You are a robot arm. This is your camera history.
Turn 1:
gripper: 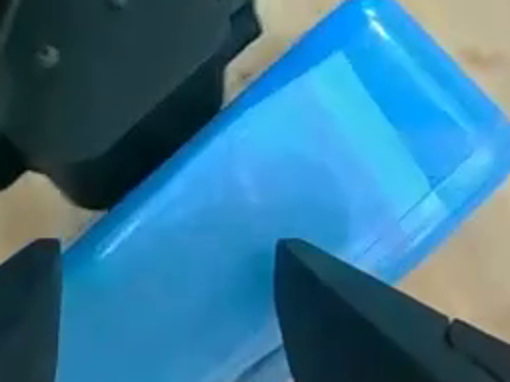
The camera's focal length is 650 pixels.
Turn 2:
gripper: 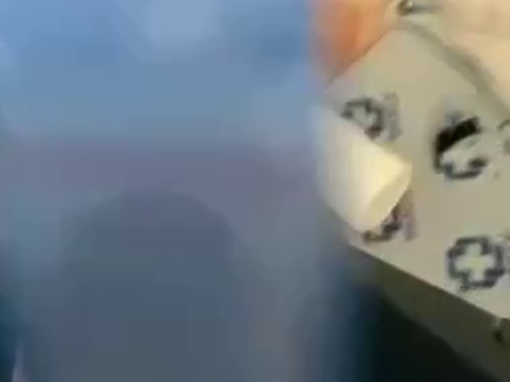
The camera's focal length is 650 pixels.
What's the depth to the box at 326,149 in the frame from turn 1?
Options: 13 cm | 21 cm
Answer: 13 cm
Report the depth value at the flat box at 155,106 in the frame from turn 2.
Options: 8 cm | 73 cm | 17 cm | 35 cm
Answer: 8 cm
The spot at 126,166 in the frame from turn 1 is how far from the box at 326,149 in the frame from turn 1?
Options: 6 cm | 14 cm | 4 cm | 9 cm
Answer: 4 cm
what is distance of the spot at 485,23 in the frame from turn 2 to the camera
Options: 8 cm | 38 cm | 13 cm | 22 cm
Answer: 38 cm
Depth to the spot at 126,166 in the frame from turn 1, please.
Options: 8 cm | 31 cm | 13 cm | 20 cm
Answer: 13 cm
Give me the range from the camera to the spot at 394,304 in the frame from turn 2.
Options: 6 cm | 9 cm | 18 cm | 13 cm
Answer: 9 cm
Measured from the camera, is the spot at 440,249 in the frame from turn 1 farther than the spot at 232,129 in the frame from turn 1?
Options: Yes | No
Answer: Yes
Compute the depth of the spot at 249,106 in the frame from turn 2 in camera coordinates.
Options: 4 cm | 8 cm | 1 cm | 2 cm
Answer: 8 cm
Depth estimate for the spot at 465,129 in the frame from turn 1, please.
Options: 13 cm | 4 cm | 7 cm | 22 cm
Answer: 13 cm
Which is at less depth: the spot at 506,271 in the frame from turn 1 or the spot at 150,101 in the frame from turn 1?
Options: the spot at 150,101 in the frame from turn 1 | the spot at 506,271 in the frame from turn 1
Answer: the spot at 150,101 in the frame from turn 1
